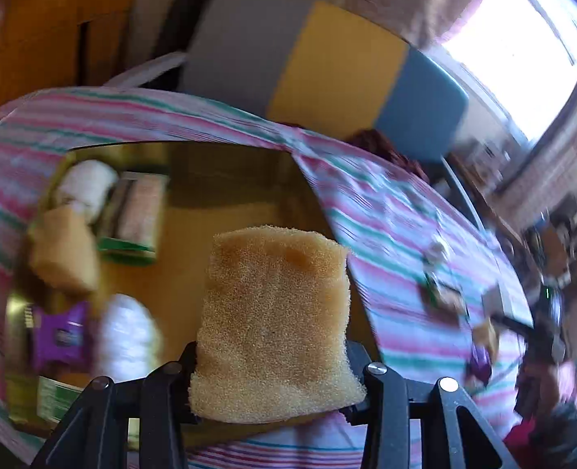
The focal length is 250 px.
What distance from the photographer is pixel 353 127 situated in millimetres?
878

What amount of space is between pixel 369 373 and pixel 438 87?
1.106 metres

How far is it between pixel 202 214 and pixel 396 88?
897 millimetres

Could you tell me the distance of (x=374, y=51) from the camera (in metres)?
0.698

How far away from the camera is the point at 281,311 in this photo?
0.081 meters

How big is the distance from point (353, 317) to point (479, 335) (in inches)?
11.99

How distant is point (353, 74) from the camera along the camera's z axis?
2.479 feet

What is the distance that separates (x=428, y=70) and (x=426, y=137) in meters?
0.291

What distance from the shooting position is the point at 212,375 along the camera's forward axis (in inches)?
2.51

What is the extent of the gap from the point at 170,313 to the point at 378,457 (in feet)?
0.629

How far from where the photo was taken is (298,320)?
0.079 m

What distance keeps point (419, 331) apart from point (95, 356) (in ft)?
1.112

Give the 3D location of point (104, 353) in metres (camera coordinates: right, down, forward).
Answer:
(-0.114, 0.073, 0.112)

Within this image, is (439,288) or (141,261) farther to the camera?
(439,288)

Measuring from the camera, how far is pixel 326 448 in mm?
151

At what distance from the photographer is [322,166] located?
40.4 centimetres

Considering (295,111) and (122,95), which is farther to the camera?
(295,111)

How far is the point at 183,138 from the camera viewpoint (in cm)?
33.3

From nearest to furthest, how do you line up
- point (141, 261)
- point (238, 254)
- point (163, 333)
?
point (238, 254), point (163, 333), point (141, 261)

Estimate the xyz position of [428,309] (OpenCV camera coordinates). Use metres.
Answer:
(0.199, 0.102, 0.305)

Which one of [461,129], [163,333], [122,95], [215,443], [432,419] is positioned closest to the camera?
[432,419]

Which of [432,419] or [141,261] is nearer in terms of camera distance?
[432,419]

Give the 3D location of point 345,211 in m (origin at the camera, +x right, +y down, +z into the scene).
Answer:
(0.081, -0.033, 0.350)
